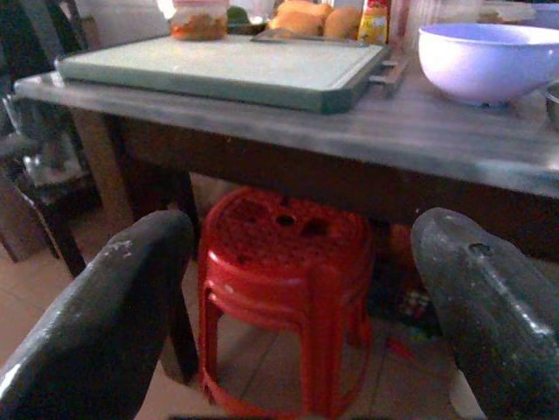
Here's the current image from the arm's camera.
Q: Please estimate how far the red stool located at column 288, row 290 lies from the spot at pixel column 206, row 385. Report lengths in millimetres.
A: It comes to 417 millimetres.
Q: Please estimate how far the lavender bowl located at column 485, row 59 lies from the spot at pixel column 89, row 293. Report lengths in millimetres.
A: It comes to 357 millimetres.
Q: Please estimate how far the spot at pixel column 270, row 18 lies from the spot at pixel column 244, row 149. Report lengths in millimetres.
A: It comes to 409 millimetres.
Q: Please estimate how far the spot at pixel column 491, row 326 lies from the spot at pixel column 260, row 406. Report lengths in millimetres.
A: It comes to 831 millimetres.
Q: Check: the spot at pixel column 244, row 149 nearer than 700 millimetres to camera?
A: yes
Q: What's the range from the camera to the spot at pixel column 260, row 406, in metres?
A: 0.786 metres or so.
